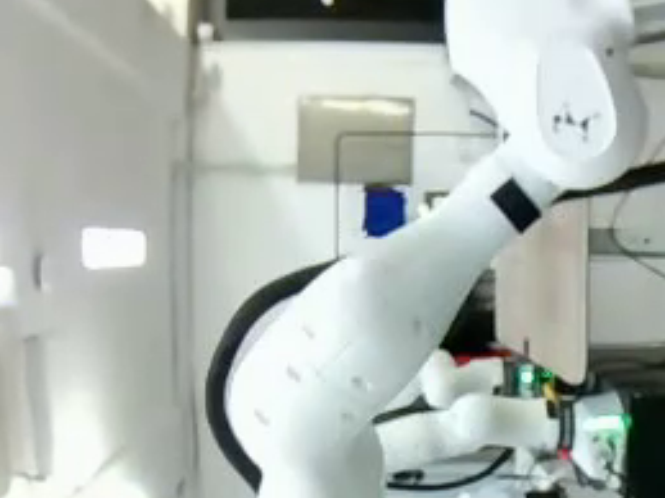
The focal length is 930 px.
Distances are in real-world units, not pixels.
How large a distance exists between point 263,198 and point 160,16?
144.8 centimetres

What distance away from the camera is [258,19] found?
6.248 metres

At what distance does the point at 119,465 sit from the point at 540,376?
2.885 metres

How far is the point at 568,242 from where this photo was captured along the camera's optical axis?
190.0 cm

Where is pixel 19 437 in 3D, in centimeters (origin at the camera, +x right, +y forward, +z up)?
(-115.6, 323.1, -64.4)

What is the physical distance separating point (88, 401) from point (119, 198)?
3.654ft

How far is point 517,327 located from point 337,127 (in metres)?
4.038

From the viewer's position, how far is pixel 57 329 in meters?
3.742

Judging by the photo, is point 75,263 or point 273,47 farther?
point 273,47

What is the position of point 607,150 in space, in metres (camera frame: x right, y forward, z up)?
(0.175, 0.584, 0.066)

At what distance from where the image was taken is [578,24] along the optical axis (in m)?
0.587

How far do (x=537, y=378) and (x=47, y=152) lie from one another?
239.2cm

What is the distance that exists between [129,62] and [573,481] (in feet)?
11.682

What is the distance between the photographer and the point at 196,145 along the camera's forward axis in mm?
6270

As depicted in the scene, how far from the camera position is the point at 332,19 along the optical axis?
6.227 metres

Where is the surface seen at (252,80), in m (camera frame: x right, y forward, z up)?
(-0.558, 6.287, 1.139)

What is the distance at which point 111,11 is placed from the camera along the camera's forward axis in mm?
4533

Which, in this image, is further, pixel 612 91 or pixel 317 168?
pixel 317 168

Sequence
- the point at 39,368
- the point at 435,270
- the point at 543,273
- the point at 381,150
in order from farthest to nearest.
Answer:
the point at 381,150 → the point at 39,368 → the point at 543,273 → the point at 435,270

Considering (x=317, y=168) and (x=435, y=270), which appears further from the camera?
(x=317, y=168)

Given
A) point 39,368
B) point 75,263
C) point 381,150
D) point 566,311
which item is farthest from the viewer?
point 381,150

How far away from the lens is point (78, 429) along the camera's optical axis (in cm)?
390.8

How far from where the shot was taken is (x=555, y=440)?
199.0 cm
